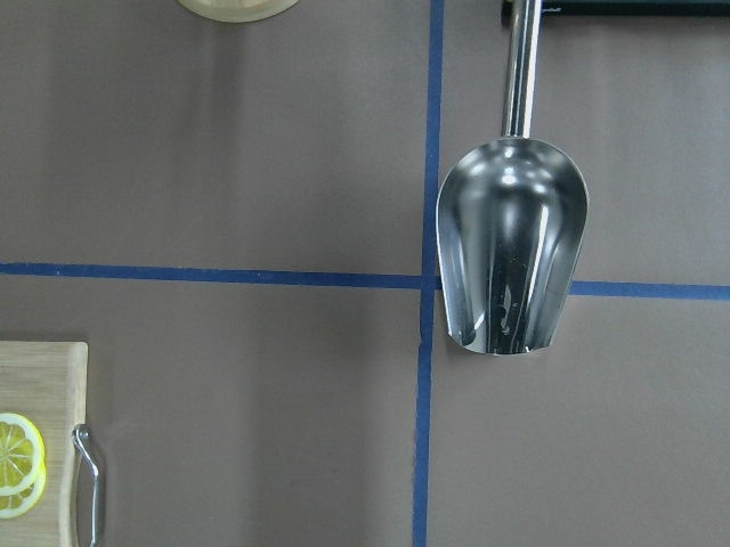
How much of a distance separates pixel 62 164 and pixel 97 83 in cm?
7.1

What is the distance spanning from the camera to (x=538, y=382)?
37.6 cm

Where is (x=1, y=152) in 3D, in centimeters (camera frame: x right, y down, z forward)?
(-29.8, -9.8, 42.9)

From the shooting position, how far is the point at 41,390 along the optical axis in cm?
39.3

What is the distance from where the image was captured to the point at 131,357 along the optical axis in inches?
15.96

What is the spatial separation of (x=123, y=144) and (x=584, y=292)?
37.0 centimetres

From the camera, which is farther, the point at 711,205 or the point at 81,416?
the point at 81,416

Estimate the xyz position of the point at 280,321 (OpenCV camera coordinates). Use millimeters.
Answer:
(-65, 38, 397)

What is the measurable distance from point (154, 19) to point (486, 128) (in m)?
0.279

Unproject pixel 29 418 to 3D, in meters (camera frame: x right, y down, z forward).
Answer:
(-0.251, 0.110, 0.392)

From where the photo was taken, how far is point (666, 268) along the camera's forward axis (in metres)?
0.374

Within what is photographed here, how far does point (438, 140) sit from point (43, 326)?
33.9cm

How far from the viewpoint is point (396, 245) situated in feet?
1.289

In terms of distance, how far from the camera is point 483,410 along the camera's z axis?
0.378 meters

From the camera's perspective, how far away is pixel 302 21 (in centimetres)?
41.3

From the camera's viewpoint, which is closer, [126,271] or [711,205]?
[711,205]

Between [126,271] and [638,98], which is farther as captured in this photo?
[126,271]

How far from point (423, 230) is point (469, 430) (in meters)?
0.148

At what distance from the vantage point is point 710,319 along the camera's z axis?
36.9 centimetres

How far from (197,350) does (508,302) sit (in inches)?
9.11

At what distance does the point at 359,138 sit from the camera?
1.317 feet
